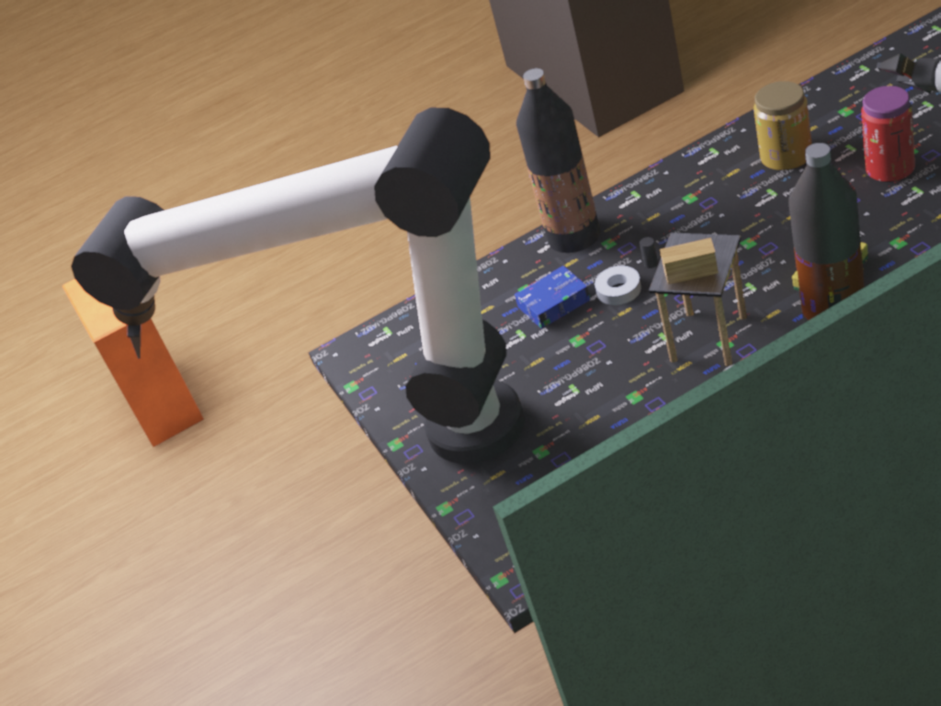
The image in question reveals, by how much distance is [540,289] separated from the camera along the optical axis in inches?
89.45

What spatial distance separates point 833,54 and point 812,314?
178.2cm

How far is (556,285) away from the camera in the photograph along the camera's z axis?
7.446 feet

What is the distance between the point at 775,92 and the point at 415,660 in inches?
45.41

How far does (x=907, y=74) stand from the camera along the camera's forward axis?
204.4cm

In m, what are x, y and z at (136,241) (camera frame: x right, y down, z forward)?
(-0.449, -0.150, 1.989)

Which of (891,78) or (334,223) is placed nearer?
(334,223)

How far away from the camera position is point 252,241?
1.908 m

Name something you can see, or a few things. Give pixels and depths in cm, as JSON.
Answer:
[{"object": "bottle", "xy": [825, 234], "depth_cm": 193.6}]

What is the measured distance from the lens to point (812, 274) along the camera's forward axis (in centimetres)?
199.4

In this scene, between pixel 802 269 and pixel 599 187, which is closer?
pixel 802 269

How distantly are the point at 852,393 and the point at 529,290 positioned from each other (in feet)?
2.333

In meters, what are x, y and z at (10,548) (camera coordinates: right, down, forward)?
(-0.958, 0.407, 3.081)

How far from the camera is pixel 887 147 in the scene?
7.379 feet

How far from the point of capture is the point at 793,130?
2325mm

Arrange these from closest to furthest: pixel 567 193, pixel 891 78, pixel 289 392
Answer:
pixel 567 193, pixel 891 78, pixel 289 392

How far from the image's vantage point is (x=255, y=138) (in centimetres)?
400.9

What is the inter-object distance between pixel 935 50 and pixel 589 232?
0.706m
